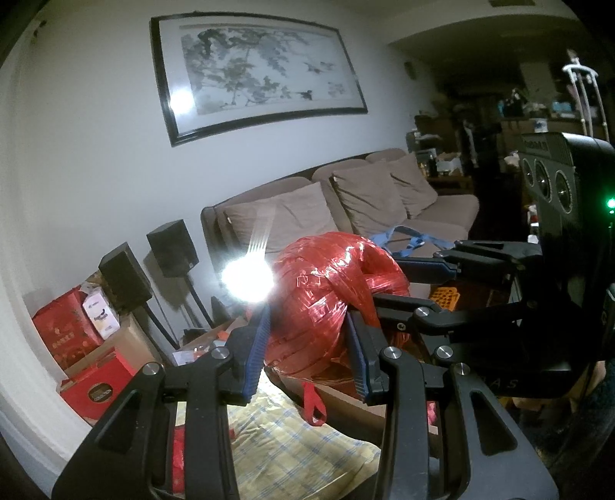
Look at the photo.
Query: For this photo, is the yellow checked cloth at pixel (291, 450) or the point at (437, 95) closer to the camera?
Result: the yellow checked cloth at pixel (291, 450)
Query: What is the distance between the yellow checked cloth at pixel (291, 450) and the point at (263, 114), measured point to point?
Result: 5.0 feet
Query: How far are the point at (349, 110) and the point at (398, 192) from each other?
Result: 2.7 feet
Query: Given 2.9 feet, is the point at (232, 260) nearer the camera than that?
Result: no
